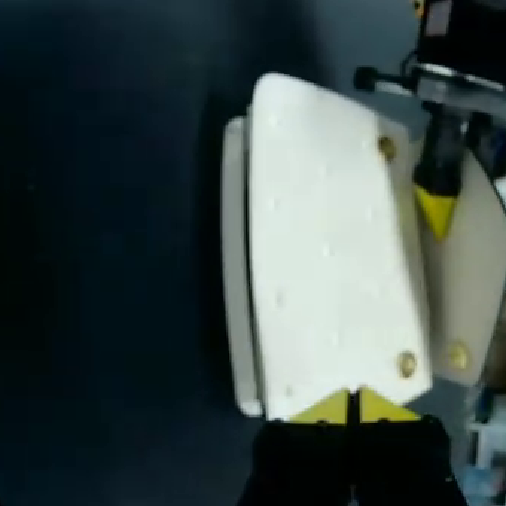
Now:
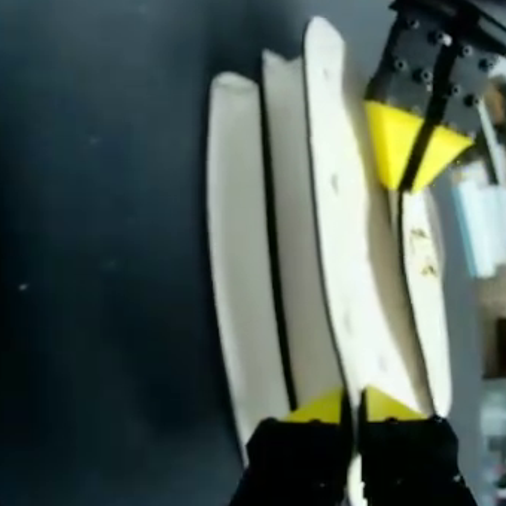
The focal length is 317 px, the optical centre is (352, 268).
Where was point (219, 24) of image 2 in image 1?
[245, 65]
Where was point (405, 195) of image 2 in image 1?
moved
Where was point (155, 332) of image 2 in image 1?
[185, 278]
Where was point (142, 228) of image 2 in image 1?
[184, 212]
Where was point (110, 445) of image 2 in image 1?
[142, 344]
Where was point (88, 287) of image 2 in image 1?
[147, 245]
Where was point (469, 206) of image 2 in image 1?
hidden
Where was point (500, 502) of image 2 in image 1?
out of view
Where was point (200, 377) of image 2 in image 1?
[209, 311]
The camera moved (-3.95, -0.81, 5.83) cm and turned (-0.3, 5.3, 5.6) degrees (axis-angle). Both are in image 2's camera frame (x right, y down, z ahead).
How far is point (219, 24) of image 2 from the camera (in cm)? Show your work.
In image 1: (245, 65)
Lens distortion: too large to triangulate
Estimated depth ≈ 12.8 cm
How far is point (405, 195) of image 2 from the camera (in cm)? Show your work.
In image 1: it moved, so can't triangulate
Estimated depth ≈ 15.2 cm
